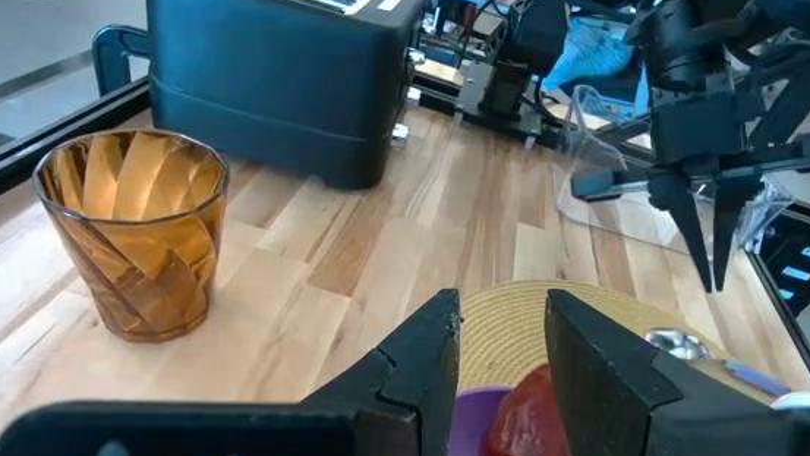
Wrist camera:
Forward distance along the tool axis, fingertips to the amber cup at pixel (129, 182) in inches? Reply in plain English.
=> Moving straight along its axis, the tool tip reaches the level of the amber cup after 7.7 in.
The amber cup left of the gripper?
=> Yes.
